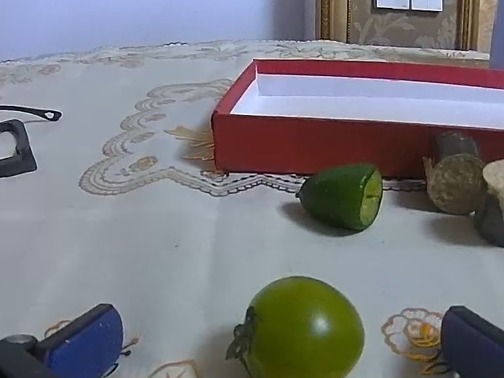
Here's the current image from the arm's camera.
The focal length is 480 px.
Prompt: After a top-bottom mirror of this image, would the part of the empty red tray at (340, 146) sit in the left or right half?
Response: right

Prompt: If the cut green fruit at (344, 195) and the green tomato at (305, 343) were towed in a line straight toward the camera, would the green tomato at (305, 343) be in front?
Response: yes

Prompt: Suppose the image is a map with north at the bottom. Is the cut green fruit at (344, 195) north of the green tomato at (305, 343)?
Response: no

